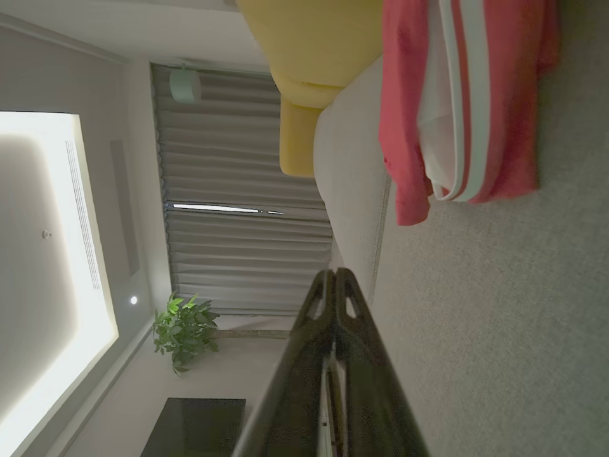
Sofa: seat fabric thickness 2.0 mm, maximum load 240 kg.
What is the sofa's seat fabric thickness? 2.0 mm
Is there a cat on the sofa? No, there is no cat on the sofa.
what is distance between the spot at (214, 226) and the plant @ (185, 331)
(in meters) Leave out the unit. 1.26
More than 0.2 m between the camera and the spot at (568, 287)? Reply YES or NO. NO
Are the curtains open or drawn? Mostly drawn, with a narrow gap
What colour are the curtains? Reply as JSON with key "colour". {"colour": "grey"}
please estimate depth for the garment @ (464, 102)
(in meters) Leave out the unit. 0.14
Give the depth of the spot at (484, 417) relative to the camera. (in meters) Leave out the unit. 0.16
